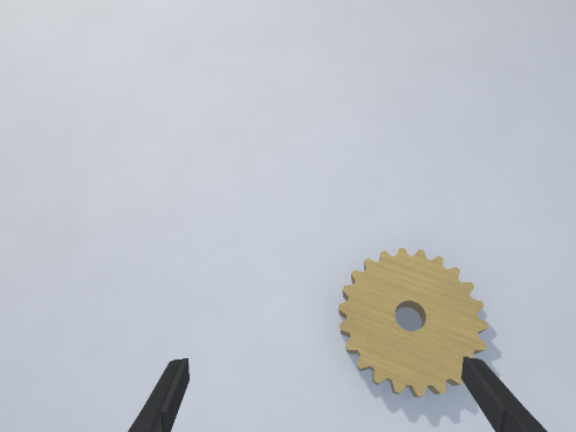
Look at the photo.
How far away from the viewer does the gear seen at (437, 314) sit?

around 15.8 cm

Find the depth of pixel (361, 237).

around 18.9 cm

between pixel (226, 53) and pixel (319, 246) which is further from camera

pixel (226, 53)

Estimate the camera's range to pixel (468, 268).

around 17.6 cm

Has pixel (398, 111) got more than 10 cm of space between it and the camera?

yes

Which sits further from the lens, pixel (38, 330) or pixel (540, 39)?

pixel (540, 39)

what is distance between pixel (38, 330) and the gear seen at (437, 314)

around 18.4 cm

